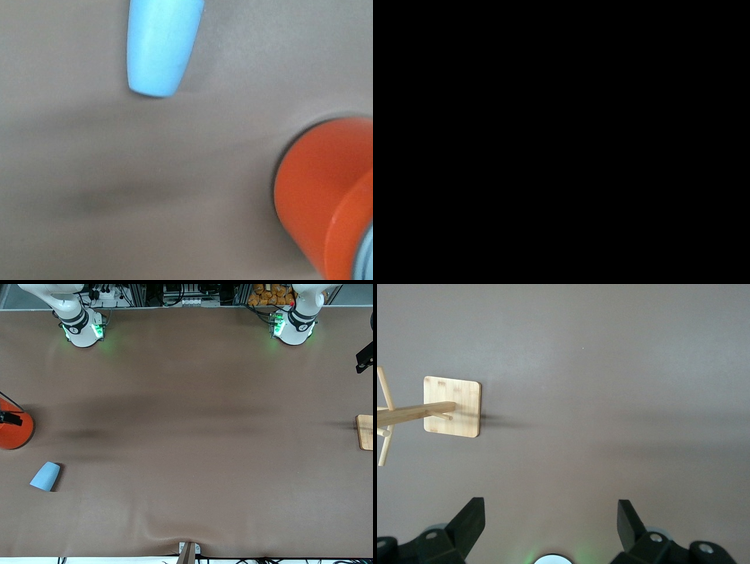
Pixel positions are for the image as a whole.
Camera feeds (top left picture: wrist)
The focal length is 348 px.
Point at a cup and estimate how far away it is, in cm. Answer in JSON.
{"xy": [162, 39], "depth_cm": 35.1}
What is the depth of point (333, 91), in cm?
42.7
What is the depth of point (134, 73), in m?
0.38
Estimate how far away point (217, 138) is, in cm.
44.2
